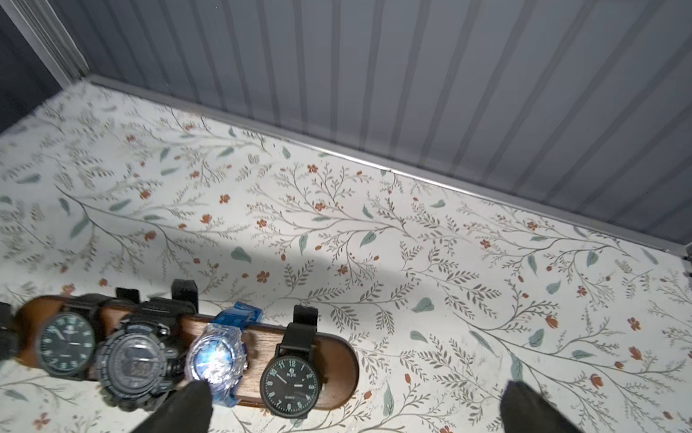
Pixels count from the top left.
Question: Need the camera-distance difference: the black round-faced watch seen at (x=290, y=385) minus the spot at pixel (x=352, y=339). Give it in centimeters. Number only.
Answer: -17.5

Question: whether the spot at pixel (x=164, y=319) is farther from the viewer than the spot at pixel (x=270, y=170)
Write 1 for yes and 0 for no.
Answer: 0

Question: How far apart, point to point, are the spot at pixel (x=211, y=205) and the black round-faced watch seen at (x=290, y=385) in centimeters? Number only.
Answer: 34.1

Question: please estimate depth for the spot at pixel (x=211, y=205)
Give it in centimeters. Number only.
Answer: 47.1

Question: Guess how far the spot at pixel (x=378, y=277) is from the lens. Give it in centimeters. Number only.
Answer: 41.9

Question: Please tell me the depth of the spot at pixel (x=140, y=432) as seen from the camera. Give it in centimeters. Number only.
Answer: 7.2

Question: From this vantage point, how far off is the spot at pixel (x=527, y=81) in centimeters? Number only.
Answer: 39.6

